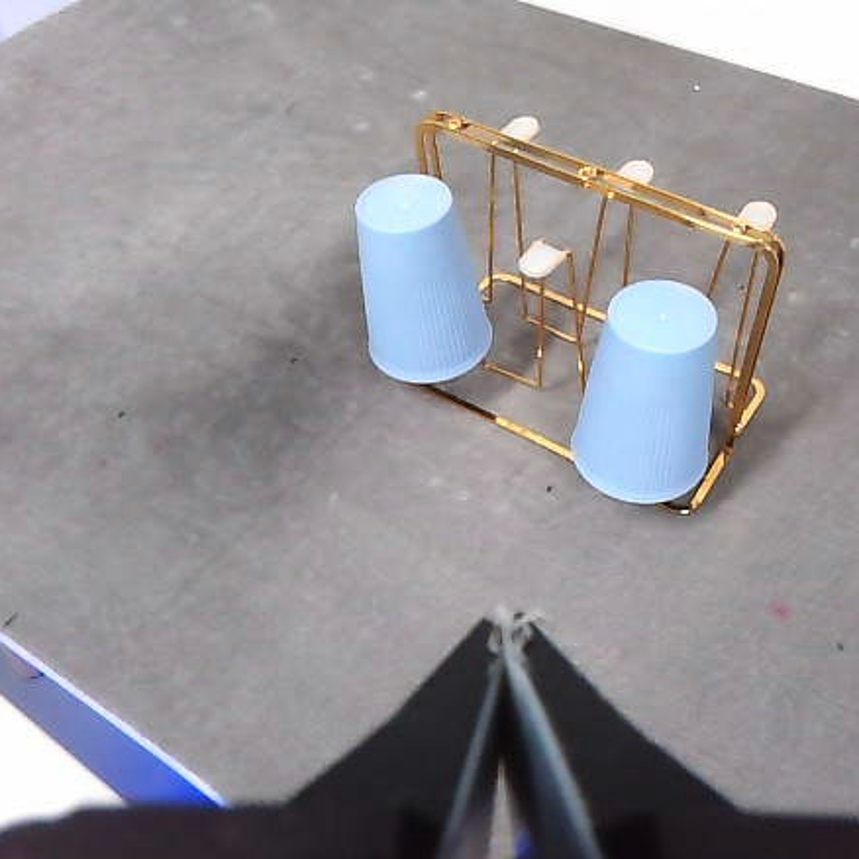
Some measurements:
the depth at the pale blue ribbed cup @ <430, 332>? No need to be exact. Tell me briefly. The depth of the pale blue ribbed cup @ <430, 332> is 21 in.
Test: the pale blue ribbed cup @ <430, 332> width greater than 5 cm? yes
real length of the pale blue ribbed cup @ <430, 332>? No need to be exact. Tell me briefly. From one end to the other, the pale blue ribbed cup @ <430, 332> is roughly 5 in.
